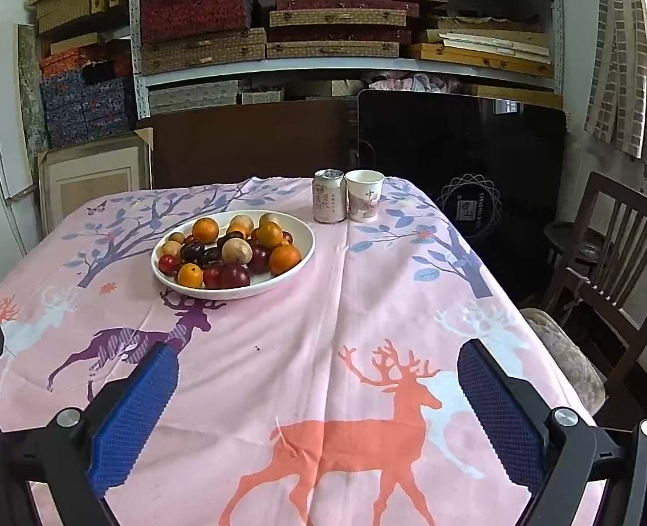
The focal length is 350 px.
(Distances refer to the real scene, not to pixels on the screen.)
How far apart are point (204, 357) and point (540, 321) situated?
88.4 cm

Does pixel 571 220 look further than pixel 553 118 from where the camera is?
Yes

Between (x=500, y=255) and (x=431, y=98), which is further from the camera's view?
(x=500, y=255)

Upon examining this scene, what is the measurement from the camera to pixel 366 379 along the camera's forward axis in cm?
34.7

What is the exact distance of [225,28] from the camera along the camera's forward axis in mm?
1056

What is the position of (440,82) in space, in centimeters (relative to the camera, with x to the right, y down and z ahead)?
(52.5, -79.5, 135.5)

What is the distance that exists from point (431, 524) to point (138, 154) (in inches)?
59.81

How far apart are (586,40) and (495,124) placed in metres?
0.703

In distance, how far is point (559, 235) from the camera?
121.3cm

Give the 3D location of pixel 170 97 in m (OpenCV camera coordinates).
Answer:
(-0.654, -0.700, 1.280)

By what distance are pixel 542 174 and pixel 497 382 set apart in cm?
162.3

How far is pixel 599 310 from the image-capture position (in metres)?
0.682

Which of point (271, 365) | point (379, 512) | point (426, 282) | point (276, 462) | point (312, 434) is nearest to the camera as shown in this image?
point (379, 512)

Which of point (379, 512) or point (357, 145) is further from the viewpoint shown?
point (357, 145)

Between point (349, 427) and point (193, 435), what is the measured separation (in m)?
0.146

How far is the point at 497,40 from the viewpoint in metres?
1.139

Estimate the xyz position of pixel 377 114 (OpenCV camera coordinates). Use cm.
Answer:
(20.8, -56.2, 123.9)

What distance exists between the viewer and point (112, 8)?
1060 mm

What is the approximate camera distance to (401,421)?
0.298 meters

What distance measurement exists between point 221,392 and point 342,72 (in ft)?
4.675

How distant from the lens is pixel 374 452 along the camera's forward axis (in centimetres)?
27.1

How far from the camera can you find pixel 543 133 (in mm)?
1249

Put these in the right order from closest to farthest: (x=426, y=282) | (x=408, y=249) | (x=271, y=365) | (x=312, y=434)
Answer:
1. (x=312, y=434)
2. (x=271, y=365)
3. (x=426, y=282)
4. (x=408, y=249)
